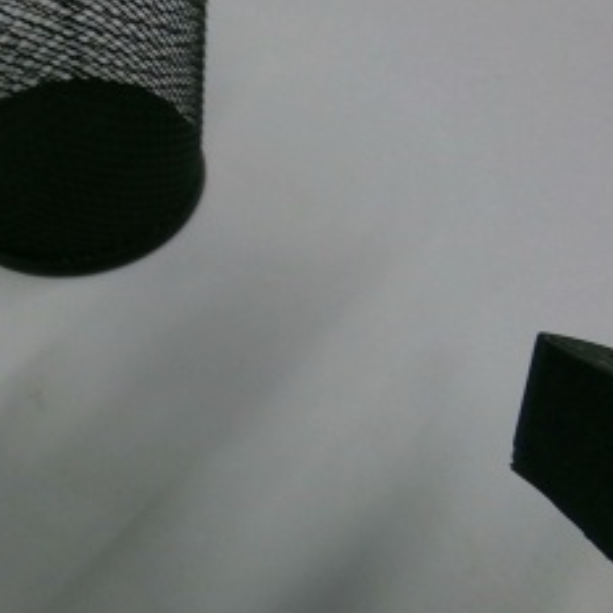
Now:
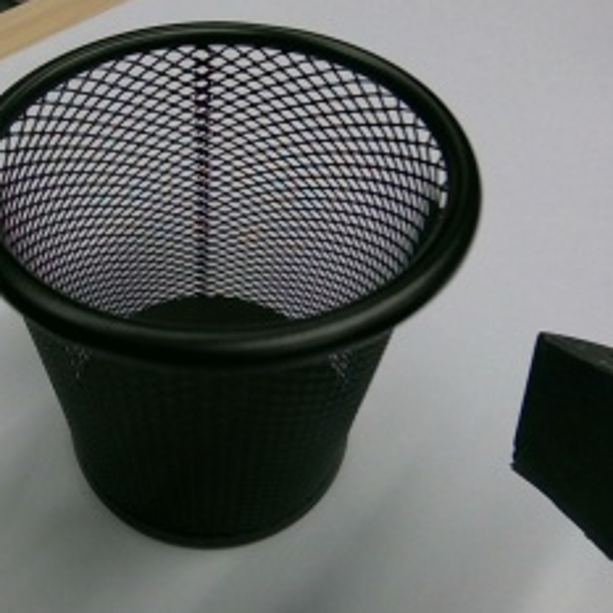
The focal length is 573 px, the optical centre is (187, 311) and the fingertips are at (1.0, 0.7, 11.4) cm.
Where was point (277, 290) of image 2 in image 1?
[149, 70]
